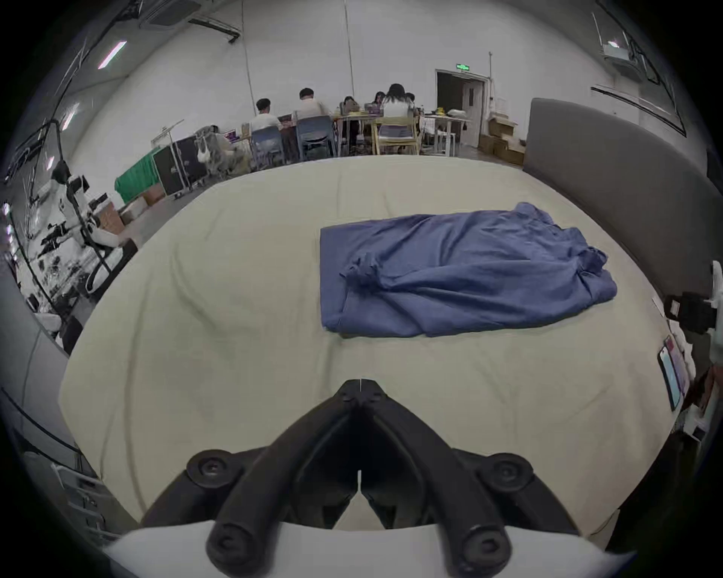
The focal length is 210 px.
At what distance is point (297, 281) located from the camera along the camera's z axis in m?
0.342

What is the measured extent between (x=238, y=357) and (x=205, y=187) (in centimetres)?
511.0

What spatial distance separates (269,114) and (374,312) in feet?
11.438

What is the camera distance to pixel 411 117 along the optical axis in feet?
6.645

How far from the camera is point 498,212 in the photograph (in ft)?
1.481

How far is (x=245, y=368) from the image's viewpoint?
9.33 inches

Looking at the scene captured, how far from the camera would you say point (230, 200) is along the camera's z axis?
72.1 cm

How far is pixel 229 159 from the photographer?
2.651m

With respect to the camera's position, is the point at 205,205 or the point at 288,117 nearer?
the point at 205,205

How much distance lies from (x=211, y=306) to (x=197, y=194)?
4.633m

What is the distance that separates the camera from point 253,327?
0.922 feet

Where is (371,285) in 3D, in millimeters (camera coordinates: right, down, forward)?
(13, -7, 300)

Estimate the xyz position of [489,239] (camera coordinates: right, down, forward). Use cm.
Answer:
(26.3, -10.3, 38.4)

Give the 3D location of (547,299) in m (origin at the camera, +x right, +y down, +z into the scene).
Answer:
(0.310, 0.016, 0.270)

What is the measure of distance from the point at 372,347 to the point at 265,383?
0.138 metres

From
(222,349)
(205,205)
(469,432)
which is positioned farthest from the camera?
(205,205)

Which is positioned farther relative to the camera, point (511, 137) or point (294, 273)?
point (511, 137)

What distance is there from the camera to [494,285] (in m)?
0.298

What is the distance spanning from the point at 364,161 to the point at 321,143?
7.530ft

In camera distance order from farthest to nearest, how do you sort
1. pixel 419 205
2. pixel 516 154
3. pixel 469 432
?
1. pixel 516 154
2. pixel 419 205
3. pixel 469 432

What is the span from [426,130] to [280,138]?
9.910 ft

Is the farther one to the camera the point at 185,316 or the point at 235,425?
the point at 185,316

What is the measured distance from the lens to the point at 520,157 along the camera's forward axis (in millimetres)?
3413
